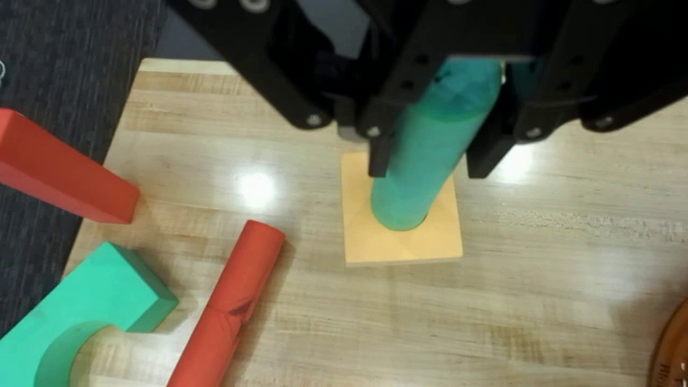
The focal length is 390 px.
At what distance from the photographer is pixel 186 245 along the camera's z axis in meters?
0.291

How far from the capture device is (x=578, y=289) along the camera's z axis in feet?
0.860

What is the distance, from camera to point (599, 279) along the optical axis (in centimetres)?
26.4

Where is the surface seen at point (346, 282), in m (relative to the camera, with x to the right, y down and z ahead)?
(0.000, 0.061, 0.275)

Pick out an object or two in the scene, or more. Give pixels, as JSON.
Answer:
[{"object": "green cylinder", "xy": [430, 144]}]

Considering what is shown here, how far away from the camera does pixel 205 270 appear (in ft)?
0.931

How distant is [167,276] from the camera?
284mm

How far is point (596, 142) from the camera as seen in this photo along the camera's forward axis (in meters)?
0.301

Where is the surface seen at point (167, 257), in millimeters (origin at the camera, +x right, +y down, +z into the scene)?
(-131, 46, 289)

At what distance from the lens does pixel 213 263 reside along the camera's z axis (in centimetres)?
28.5

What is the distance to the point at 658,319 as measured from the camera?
254 mm
